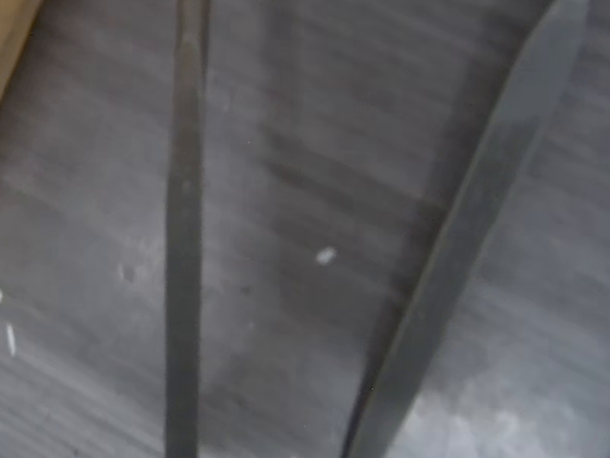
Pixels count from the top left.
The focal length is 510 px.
The distance from the camera to the desk at (297,351) is 92 mm.
Seen from the camera, the spot at (376,436) lies at a depth of 97 mm.
The camera depth at the spot at (1,148) is 81 mm.
The actual distance between the desk at (297,351) and the spot at (376,436) is close to 20 mm.
The estimated depth of the spot at (215,354) from the camera is 93 mm.
As the crow flies, the spot at (585,387) to the spot at (483,374) is 14 mm.
